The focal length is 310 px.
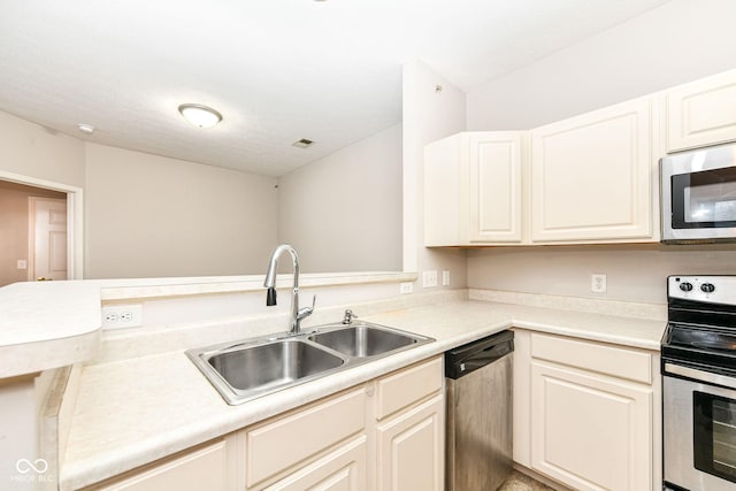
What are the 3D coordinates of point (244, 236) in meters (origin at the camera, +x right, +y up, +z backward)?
(-2.11, 0.16, -5.24)

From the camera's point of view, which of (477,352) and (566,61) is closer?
(477,352)

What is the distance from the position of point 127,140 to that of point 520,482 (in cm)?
513

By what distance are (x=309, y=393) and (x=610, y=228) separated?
167 centimetres

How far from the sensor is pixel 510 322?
65.7 inches

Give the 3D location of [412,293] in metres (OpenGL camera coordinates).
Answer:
(0.30, -0.33, -2.09)

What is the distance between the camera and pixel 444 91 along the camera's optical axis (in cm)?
242

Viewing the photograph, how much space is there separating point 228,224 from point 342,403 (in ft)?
15.6

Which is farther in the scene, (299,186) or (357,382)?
(299,186)

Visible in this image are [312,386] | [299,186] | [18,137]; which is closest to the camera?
[312,386]

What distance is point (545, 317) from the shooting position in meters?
1.75

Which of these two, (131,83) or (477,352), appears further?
(131,83)

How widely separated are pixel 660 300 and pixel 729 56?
1.27 m

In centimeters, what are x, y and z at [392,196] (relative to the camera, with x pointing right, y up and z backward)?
(27, 53, -329)

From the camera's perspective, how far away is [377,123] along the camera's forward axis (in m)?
3.29

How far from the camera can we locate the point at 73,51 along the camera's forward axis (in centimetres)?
211

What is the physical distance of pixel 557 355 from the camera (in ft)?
5.01

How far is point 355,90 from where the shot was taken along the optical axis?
2617 mm

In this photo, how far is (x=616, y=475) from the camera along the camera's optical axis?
1362 millimetres

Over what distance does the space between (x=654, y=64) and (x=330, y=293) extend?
7.38 feet

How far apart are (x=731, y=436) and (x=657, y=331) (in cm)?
44

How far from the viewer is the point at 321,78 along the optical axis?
246cm

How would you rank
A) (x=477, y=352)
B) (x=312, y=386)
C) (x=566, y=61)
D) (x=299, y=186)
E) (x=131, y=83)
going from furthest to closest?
(x=299, y=186)
(x=131, y=83)
(x=566, y=61)
(x=477, y=352)
(x=312, y=386)
